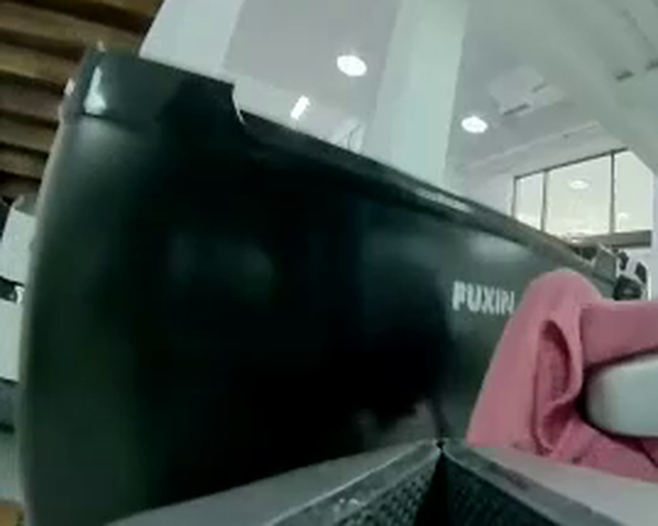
Estimate how far from the lens pixel [500, 502] is. 72 mm
camera to pixel [456, 497] distance pls 88 mm
Can you tell how far pixel [380, 258] is from the camera? 175 mm
Farther one, pixel [162, 118] or pixel [646, 20]? pixel [646, 20]
How far is pixel [248, 199] from where the picture was taken? 153 mm
Is pixel [182, 165] less than 70 mm out from the lens? nope
